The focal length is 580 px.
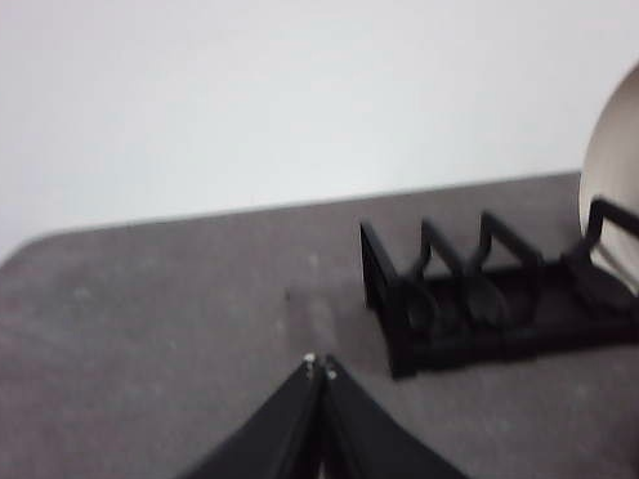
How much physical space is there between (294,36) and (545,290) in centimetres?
43.9

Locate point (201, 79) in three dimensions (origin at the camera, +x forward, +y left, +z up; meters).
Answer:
(0.741, 0.147, 0.201)

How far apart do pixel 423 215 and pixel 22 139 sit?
20.01 inches

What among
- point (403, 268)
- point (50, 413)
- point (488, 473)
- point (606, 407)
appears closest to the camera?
point (488, 473)

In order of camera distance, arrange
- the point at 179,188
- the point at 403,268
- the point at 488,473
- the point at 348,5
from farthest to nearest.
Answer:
the point at 179,188 → the point at 348,5 → the point at 403,268 → the point at 488,473

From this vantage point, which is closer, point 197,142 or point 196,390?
point 196,390

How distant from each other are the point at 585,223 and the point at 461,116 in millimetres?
315

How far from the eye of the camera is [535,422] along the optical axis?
1.173 ft

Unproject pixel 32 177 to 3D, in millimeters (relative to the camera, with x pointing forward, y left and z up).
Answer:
(759, 368, 80)

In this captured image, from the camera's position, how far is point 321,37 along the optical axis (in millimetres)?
737

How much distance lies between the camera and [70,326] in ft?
1.750

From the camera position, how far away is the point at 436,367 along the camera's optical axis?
1.361 ft

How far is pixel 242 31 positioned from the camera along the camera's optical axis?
0.725 meters

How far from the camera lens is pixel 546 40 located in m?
0.761

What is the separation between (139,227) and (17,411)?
0.383 m

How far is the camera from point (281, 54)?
0.740m

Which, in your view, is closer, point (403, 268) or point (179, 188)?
point (403, 268)

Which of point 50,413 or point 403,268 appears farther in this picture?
point 403,268

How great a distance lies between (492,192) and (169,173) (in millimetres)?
427

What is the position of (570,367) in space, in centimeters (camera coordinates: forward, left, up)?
(40.5, -17.4, -8.9)

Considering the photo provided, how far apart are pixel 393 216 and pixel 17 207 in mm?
490

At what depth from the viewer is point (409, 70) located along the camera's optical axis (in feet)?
2.502

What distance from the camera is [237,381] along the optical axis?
16.84 inches
